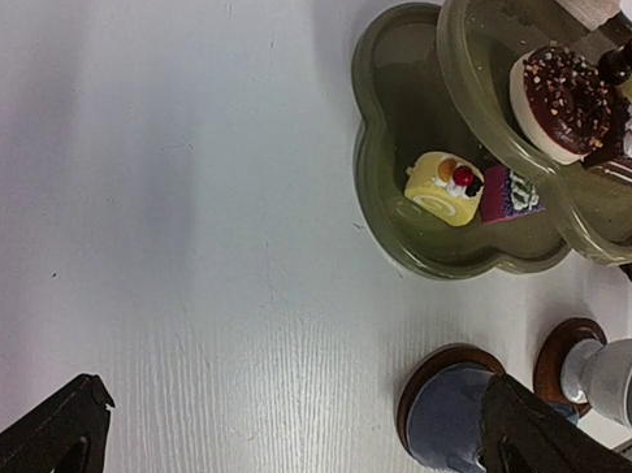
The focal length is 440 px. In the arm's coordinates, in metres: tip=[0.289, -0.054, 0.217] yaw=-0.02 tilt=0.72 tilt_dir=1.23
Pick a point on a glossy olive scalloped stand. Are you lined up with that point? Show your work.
Glossy olive scalloped stand: at (411, 117)
Spot straight below the gripper: (213, 322)
Gap right in the image ≈ 0.158 m
Gap up in the image ≈ 0.164 m
Image right, in the arm's axes = (cos(yaw), sin(yaw)) = (cos(-0.02), sin(-0.02)) = (1.000, -0.020)
Image up, in the arm's axes = (-sin(yaw), cos(yaw)) = (0.020, 1.000)
Move = gap right × image right + gap up × image up = 0.158 × (1.000, -0.020) + 0.164 × (0.020, 1.000) = (0.161, 0.161) m
New position = tip + move = (0.289, -0.054) + (0.161, 0.161) = (0.450, 0.107) m
Distance to move = √(0.161² + 0.161²) = 0.228 m
Lined up (within 0.02 m)? 0.228 ≥ 0.02, so no
